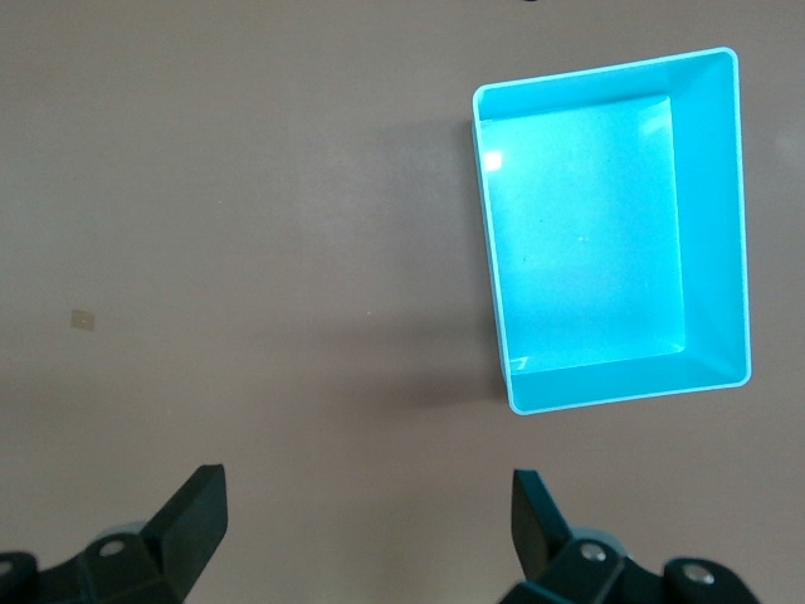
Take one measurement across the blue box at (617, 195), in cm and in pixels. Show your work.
Real size ≈ 32.3 cm
Endpoints: (602, 69), (641, 396)
Size in the image = √((641 − 602)² + (396 − 69)²) = 329 px
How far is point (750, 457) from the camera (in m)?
0.595
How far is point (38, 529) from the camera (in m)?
0.636
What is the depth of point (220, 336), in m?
0.591
